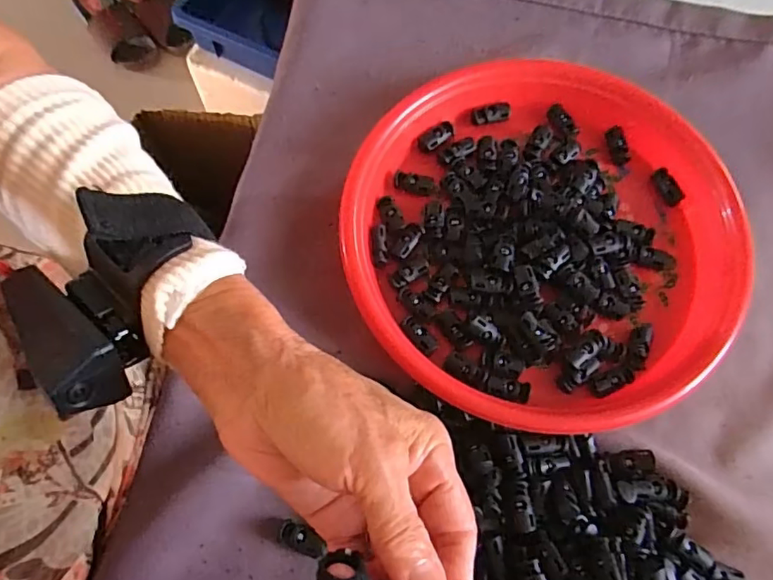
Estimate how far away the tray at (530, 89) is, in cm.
35.5
